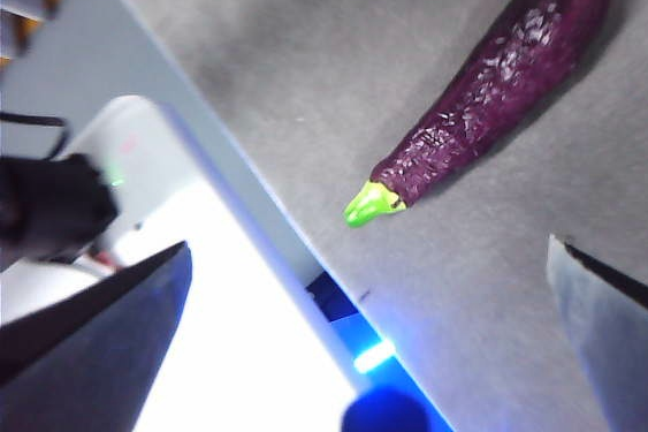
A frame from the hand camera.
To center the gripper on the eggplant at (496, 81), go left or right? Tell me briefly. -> For alignment with the eggplant at (496, 81), the direction of travel is right.
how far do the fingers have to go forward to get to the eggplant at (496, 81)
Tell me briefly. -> The approach-axis offset between the TCP and the eggplant at (496, 81) is 4.8 inches.
